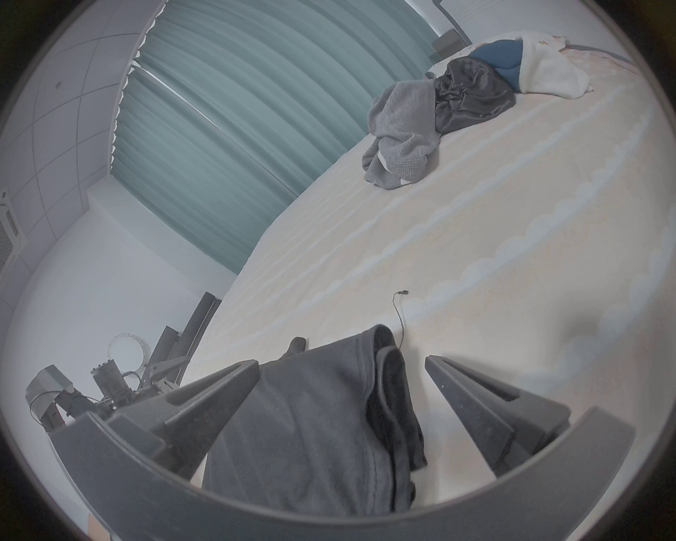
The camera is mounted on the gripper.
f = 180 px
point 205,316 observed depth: 1.959 m
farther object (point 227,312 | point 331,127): Point 331,127
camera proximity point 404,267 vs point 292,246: Point 404,267
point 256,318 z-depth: 0.359 m
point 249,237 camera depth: 1.935 m
